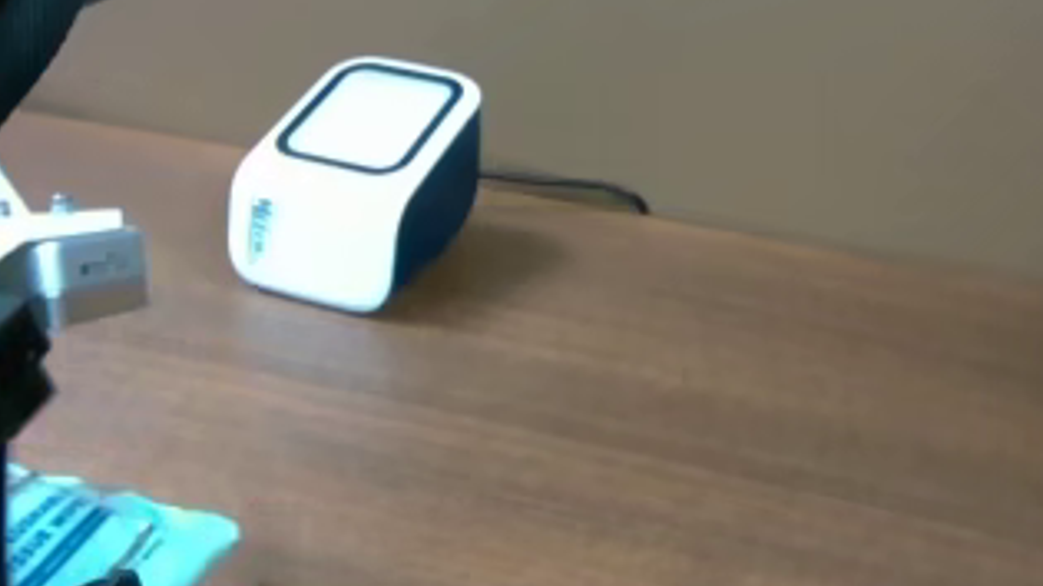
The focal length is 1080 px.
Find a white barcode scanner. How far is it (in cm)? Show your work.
Position in the image: (355, 183)
Opposite edges: (251, 154), (469, 208)
Span in pixels = sqrt((469 - 251)^2 + (208 - 154)^2) = 225 px
Physical span: about 10.9 cm
Depth = focal length * physical span / span in pixels = 1080 * 10.9 / 225 = 52.3 cm
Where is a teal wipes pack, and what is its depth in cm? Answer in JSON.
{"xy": [91, 531], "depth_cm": 30.1}
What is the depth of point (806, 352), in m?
0.520
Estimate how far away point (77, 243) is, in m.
0.275
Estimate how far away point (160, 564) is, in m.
0.298
